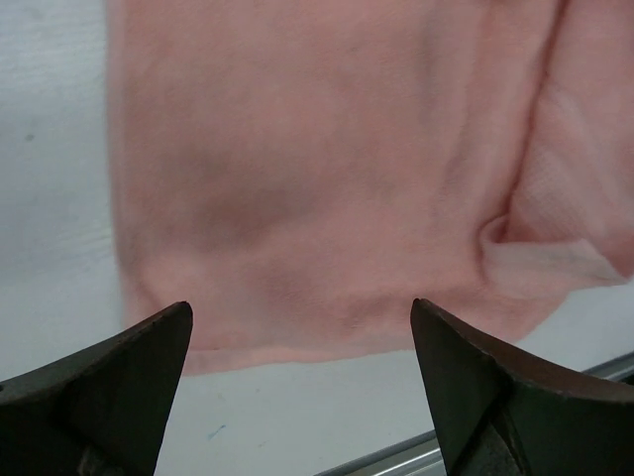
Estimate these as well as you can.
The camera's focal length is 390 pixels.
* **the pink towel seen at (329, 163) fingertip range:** 0.09 meters
